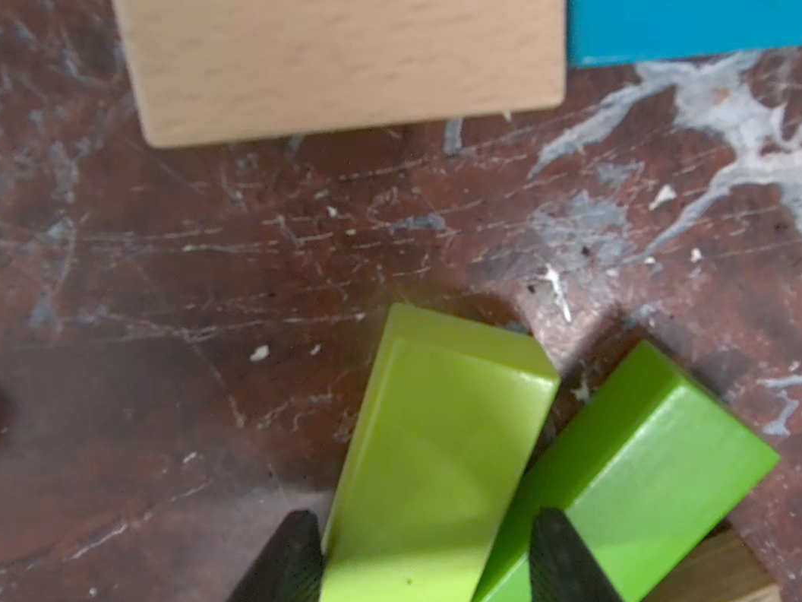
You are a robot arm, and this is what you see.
Input: What left-right and up-down translation of the end effector aligns it with the lime block at (434,471), leaving depth alone?
Output: right by 2 mm; up by 15 mm
Input: I'd like the distance from the camera to the lime block at (434,471).
(a) 53 mm (b) 90 mm (c) 32 mm
Output: b
